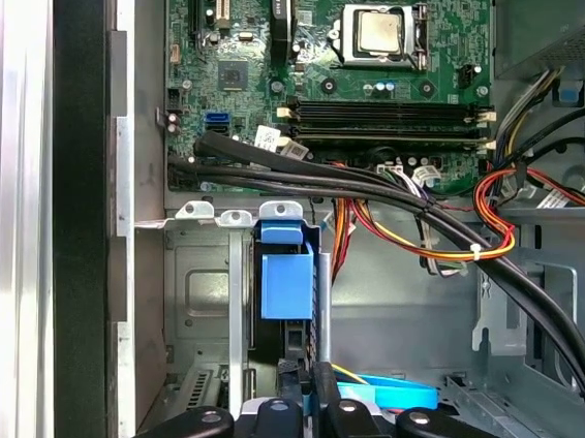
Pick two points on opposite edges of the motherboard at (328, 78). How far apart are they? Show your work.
Real size ≈ 24.9 cm
Edges: (165, 78), (491, 78)
Apparent size = 491 − 165 = 326 px
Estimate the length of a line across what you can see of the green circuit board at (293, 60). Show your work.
Real size ≈ 24.7 cm
Edges: (166, 60), (489, 60)
Apparent size = 489 − 166 = 323 px
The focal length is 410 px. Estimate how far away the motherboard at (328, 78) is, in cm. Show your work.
Depth = focal length × real size ÷ apparent size = 410 × 24.9 ÷ 326 = 31.3 cm
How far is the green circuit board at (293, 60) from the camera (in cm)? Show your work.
Depth = focal length × real size ÷ apparent size = 410 × 24.7 ÷ 323 = 31.4 cm
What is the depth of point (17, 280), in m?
0.314
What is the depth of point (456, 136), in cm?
29.2
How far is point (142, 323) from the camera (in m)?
0.245
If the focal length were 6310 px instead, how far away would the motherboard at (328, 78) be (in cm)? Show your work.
Depth = focal length × real size ÷ apparent size = 6310 × 24.9 ÷ 326 = 482.0 cm
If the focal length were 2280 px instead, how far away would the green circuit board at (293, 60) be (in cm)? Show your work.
Depth = focal length × real size ÷ apparent size = 2280 × 24.7 ÷ 323 = 174.4 cm
